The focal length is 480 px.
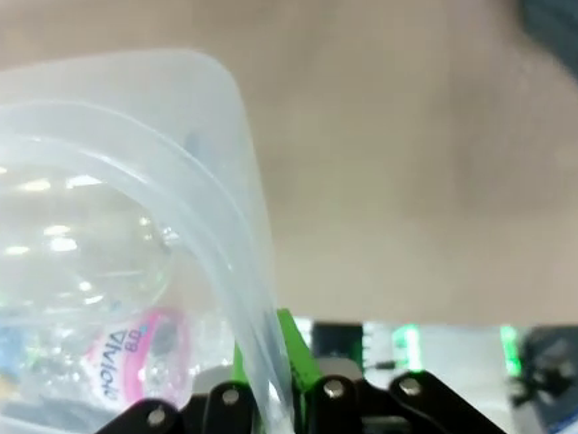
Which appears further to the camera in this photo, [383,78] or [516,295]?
[516,295]

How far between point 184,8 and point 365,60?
0.134m

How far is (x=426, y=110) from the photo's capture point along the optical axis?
35.1 cm

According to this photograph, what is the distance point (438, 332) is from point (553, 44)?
0.432m

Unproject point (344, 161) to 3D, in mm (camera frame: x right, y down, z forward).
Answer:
(44, -44, 380)

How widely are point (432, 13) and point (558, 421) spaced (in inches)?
61.46

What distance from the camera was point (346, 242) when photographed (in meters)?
0.425

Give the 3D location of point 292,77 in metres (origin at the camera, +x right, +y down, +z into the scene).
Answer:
(0.003, -0.102, 0.344)

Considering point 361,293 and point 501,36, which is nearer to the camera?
point 501,36

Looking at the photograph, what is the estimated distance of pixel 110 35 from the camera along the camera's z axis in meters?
0.331

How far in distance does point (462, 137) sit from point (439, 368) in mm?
338

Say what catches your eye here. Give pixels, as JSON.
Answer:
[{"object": "pink-labelled bottle", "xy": [130, 352]}]

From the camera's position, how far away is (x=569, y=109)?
0.336 m

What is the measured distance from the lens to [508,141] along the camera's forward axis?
357mm

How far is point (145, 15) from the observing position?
32.2 centimetres

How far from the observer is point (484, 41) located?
0.315 m

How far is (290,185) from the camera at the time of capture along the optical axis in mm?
396

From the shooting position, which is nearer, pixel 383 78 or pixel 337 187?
pixel 383 78
